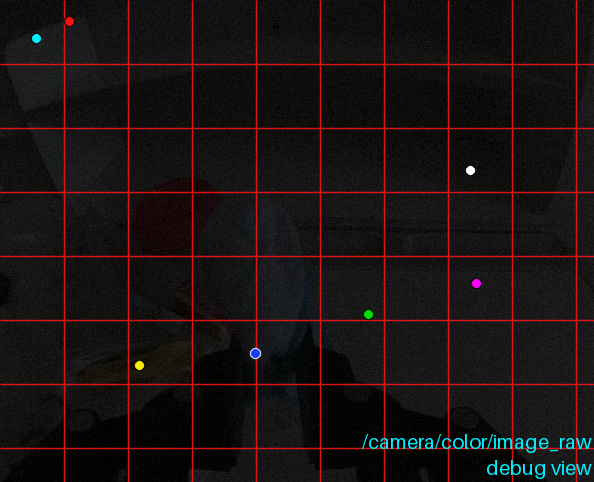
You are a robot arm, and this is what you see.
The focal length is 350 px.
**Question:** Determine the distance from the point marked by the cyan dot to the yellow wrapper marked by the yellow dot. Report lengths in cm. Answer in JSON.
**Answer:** {"estimate_cm": 33.4}

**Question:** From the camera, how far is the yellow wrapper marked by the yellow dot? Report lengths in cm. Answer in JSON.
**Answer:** {"estimate_cm": 17.1}

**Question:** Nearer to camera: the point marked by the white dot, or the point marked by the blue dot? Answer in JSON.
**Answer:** {"estimate": "point marked by the blue dot"}

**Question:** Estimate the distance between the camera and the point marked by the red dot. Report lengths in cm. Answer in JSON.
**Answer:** {"estimate_cm": 28.1}

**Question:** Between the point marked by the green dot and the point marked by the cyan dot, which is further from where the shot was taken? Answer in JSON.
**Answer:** {"estimate": "point marked by the cyan dot"}

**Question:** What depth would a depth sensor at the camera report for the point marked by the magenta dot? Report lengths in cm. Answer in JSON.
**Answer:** {"estimate_cm": 20.8}

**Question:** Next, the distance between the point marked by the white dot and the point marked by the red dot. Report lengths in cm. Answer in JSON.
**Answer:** {"estimate_cm": 47.0}

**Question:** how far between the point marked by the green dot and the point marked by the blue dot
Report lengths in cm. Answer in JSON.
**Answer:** {"estimate_cm": 12.3}

